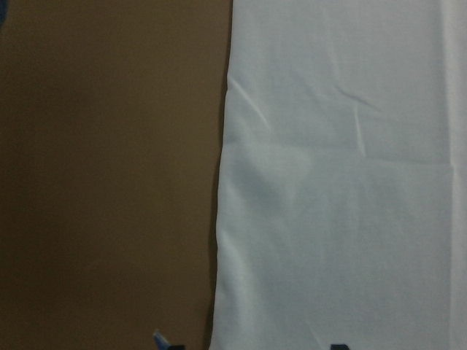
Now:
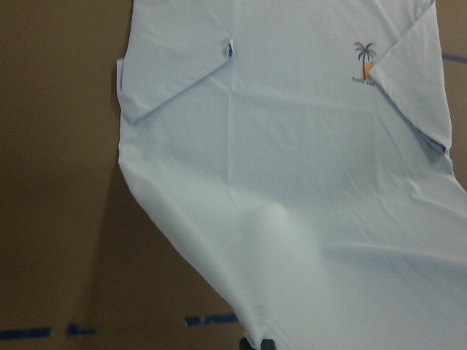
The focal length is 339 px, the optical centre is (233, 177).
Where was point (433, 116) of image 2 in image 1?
out of view
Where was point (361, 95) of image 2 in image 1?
out of view
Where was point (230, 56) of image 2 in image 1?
out of view
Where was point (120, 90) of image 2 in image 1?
out of view
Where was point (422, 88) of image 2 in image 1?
out of view
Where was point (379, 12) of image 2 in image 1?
out of view
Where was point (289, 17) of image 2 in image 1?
out of view
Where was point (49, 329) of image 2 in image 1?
out of view
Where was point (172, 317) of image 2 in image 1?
out of view
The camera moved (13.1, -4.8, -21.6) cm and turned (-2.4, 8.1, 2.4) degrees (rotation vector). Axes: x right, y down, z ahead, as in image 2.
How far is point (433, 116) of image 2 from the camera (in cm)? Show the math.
In image 1: out of view, so can't triangulate
Depth ≈ 55.8 cm
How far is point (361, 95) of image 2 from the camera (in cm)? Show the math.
In image 1: out of view, so can't triangulate
Depth ≈ 52.4 cm
